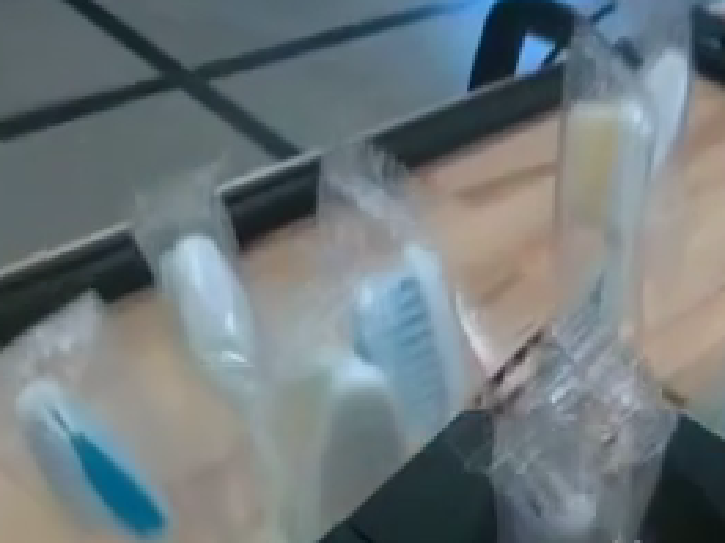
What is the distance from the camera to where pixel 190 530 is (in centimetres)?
31.9

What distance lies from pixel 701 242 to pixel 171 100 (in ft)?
6.27

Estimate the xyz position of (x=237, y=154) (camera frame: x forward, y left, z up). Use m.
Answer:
(2.094, 0.276, 0.267)

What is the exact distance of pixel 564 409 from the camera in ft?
0.30

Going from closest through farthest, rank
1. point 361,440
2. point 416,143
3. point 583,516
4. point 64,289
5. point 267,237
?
point 583,516 < point 361,440 < point 64,289 < point 267,237 < point 416,143

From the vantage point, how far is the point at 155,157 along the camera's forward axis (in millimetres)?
2049

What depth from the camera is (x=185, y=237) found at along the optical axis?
0.17m

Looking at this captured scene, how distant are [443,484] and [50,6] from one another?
8.910 ft

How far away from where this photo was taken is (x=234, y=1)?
2730mm

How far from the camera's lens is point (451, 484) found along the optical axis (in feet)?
0.27

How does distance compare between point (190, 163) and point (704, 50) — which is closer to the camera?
point (704, 50)

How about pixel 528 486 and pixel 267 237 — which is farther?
pixel 267 237

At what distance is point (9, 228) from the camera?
181.0cm

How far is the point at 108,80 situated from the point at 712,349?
2.08 m

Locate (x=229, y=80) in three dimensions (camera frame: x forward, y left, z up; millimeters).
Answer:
(2350, 330, 489)

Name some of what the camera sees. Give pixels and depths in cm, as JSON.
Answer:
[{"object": "wrapped toothbrush", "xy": [553, 489], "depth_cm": 8.6}]

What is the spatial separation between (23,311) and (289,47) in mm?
2264

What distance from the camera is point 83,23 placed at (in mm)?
2510
